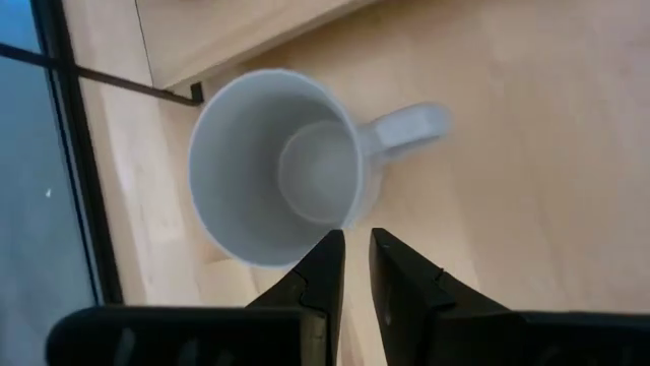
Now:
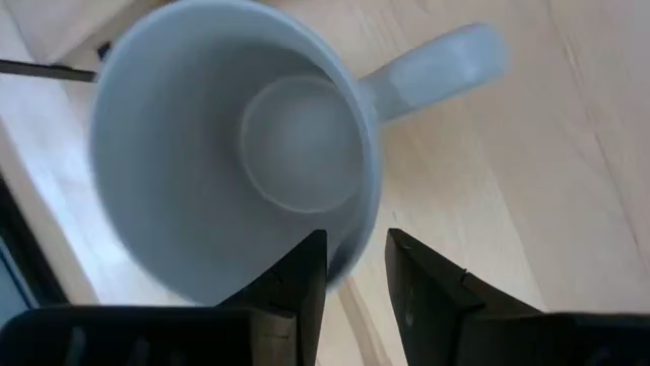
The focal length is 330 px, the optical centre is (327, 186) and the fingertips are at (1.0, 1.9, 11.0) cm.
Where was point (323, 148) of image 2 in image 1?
[337, 176]
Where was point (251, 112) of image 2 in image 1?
[288, 147]
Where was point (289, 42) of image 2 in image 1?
[320, 99]
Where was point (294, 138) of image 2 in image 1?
[316, 166]
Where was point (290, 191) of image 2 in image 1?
[307, 204]
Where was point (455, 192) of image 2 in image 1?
[429, 218]
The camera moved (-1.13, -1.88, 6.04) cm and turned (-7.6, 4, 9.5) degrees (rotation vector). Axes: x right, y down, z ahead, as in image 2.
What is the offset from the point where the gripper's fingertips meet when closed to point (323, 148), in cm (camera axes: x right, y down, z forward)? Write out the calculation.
Match in image 1: (337, 176)
Lens distortion: small
With the camera's turn undone = (337, 176) rotated by (7.6, -4, -9.5) degrees = (309, 132)
Parallax in y = 132 - 148 = -16 px
Pixels from centre = 132 - 186 = -54 px
Depth = (focal length * move down - pixels from centre * move ahead) / parallax = (330 * (-1.88) - (-54) * 6.04) / (-16) = (-620.4 - (-326.16)) / (-16) = -294.24 / (-16) = 18.4 cm
Right of the camera = (x - centre x) * depth / focal length = (323 - 327) * 18.4 / 330 = -0.2 cm
Down from the camera = (y - centre y) * depth / focal length = (148 - 186) * 18.4 / 330 = -2.1 cm
From the fingertips = (right, down, depth) - fingertips = (-0.2, -2.1, 18.4) - (1.0, 1.9, 11.0) = (-1.2, -4.0, 7.4) cm
If I closed now, would that point be between the fingertips? no
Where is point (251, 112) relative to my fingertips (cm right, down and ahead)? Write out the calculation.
Match in image 1: (288, 147)
Lens distortion: small
With the camera's turn undone = (288, 147) rotated by (7.6, -4, -9.5) degrees = (253, 110)
Parallax in x = 253 - 251 = 2 px, too small to triangulate
Depth ≈ 18.1 cm
Right of the camera = (x - centre x) * depth / focal length = (251 - 327) * 18.1 / 330 = -4.2 cm
Down from the camera = (y - centre y) * depth / focal length = (112 - 186) * 18.1 / 330 = -4.1 cm
From the fingertips = (right, down, depth) - fingertips = (-4.2, -4.1, 18.1) - (1.0, 1.9, 11.0) = (-5.2, -6.0, 7.1) cm
If I closed now, would that point be between the fingertips? no
